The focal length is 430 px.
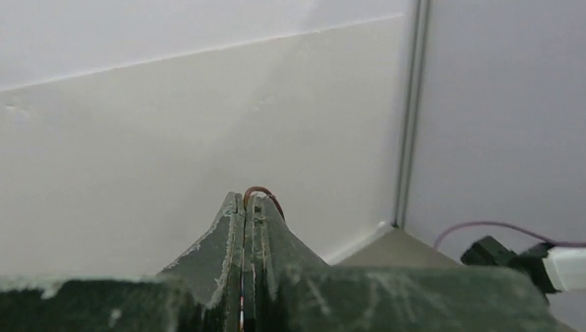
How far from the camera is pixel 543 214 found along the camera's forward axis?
94.3 cm

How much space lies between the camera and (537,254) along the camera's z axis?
663 mm

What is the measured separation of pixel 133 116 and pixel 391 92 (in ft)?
2.063

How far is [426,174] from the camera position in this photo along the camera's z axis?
3.719ft

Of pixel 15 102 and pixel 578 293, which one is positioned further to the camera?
pixel 578 293

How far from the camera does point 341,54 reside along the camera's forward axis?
0.883 m

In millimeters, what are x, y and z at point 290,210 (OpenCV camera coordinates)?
(-8, 101, 973)

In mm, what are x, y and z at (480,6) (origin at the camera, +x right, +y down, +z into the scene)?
(382, -326, 886)

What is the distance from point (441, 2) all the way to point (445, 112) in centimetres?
24.8

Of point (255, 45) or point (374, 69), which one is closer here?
point (255, 45)

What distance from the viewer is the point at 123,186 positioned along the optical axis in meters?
0.675

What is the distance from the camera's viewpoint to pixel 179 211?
0.764m

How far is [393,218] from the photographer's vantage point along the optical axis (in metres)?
1.252

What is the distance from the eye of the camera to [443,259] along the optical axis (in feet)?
3.703

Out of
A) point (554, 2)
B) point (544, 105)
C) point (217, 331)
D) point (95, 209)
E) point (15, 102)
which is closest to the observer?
point (217, 331)

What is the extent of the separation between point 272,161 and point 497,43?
20.30 inches

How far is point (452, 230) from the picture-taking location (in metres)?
1.129

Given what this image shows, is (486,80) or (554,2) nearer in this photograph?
(554,2)

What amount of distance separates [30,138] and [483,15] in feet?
2.835

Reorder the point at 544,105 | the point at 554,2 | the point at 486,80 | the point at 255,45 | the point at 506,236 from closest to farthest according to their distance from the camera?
1. the point at 255,45
2. the point at 554,2
3. the point at 544,105
4. the point at 486,80
5. the point at 506,236

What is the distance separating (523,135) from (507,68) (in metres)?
0.143

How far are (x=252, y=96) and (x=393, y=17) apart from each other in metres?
0.391

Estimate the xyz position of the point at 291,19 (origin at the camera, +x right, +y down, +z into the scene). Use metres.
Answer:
(-0.004, -0.267, 0.769)
